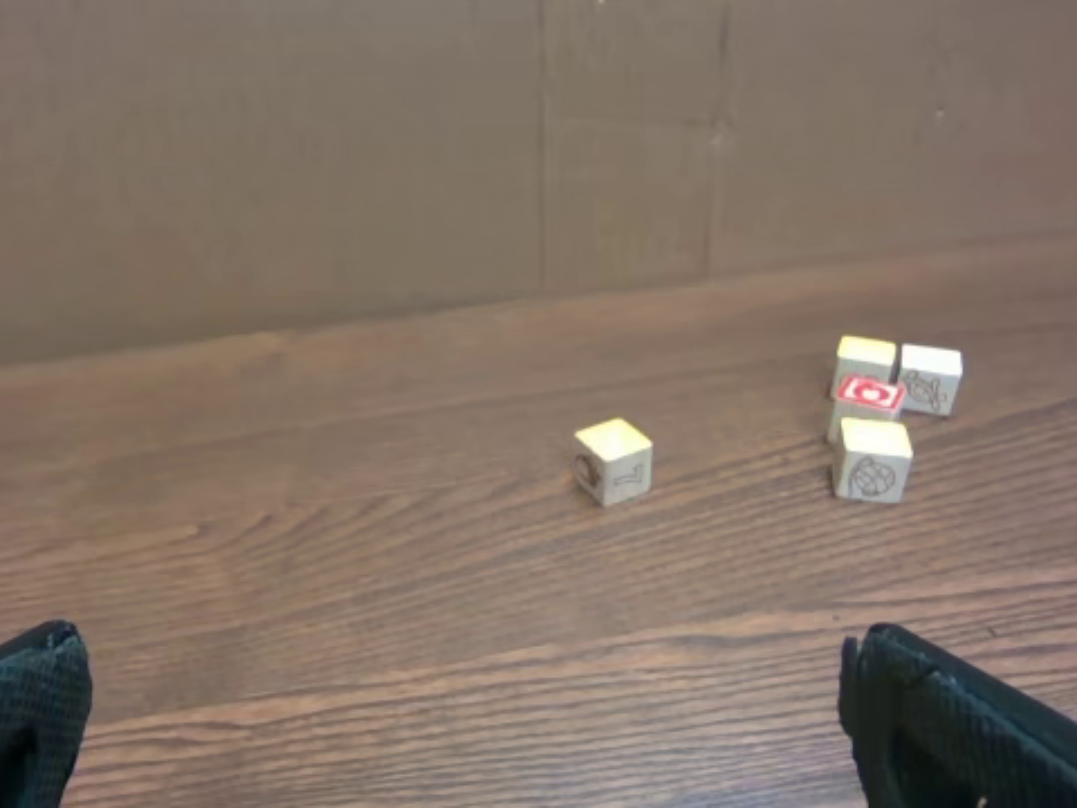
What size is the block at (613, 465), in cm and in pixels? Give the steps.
Actual size ≈ 4.4 cm
Edges: (613, 420), (613, 503)
Size in the image = 503 - 420 = 83 px
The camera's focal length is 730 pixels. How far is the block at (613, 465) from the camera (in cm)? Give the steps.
Depth = focal length · actual size / size in the image = 730 · 4.4 / 83 = 38.7 cm
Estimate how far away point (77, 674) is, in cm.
8.4
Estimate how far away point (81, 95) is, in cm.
52.6
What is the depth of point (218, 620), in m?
0.332
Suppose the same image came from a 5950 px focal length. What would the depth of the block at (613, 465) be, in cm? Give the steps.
Depth = focal length · actual size / size in the image = 5950 · 4.4 / 83 = 315.4 cm
